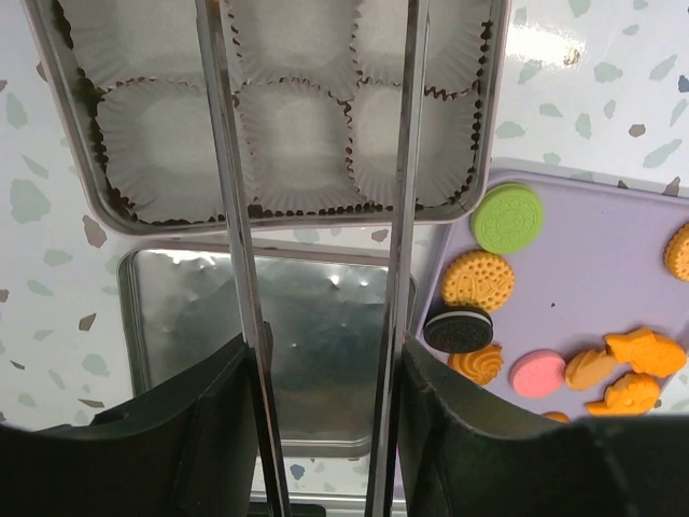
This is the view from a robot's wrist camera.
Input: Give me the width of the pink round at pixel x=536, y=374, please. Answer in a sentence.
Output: In reality, the pink round at pixel x=536, y=374 is 4.2 centimeters wide.
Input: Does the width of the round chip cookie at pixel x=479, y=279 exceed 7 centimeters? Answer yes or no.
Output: No.
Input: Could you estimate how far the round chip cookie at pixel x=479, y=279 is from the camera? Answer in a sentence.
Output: The depth of the round chip cookie at pixel x=479, y=279 is 27.0 centimeters.
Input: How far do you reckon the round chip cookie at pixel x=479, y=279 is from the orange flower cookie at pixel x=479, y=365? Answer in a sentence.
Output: The straight-line distance between the round chip cookie at pixel x=479, y=279 and the orange flower cookie at pixel x=479, y=365 is 7.3 centimeters.
